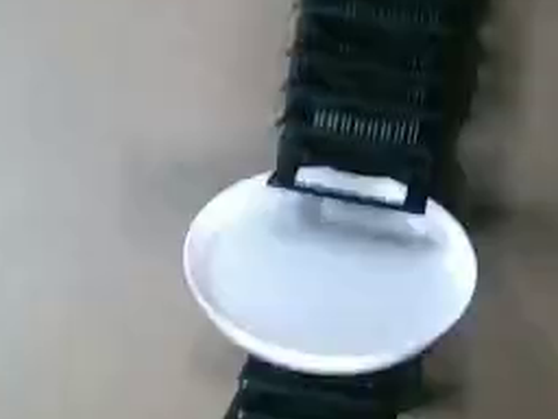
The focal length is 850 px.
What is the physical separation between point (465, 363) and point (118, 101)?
32.2cm

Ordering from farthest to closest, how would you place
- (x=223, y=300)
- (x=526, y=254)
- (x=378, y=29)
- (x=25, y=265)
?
(x=25, y=265)
(x=526, y=254)
(x=378, y=29)
(x=223, y=300)

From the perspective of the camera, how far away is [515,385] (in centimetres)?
62.2

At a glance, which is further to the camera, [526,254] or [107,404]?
[107,404]

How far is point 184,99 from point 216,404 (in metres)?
0.236

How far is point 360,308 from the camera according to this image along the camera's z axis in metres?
0.520

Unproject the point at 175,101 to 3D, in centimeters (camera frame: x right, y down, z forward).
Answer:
(-7.3, -7.9, 63.4)

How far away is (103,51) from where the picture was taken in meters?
0.638

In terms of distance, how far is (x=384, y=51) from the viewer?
0.560 meters

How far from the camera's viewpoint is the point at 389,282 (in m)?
0.544

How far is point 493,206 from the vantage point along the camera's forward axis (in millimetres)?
601

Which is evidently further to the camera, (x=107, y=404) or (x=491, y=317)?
(x=107, y=404)

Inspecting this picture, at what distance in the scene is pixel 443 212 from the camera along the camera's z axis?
564mm

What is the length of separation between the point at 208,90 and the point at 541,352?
12.35 inches

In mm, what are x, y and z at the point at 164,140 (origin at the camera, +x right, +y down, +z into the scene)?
(-82, -51, 641)

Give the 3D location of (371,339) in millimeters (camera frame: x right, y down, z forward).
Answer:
(54, 75, 489)

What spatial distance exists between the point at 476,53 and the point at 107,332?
0.350 m

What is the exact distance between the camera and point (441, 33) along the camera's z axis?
1.792ft

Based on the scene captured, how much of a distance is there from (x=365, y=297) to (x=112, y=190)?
22.7 centimetres

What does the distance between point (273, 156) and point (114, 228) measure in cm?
13.4

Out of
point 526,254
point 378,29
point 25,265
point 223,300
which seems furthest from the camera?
point 25,265

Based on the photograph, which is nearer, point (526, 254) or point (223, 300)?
point (223, 300)

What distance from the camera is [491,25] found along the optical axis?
57.9 cm
